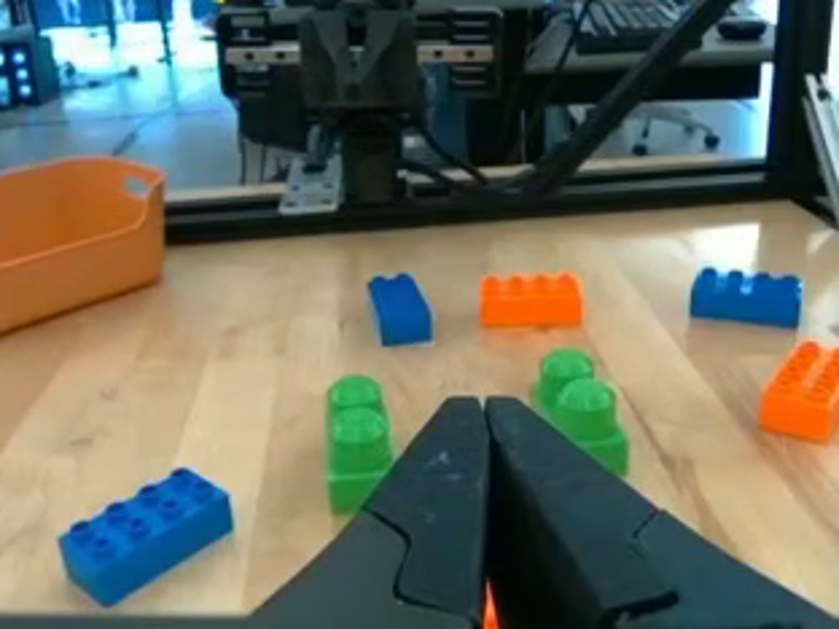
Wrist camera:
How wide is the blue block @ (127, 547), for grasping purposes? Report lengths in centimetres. 3.3 cm.
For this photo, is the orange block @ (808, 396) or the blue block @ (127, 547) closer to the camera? The blue block.
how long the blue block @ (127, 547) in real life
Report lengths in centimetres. 6.6 cm.
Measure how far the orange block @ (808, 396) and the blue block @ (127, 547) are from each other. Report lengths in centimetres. 31.1 cm.
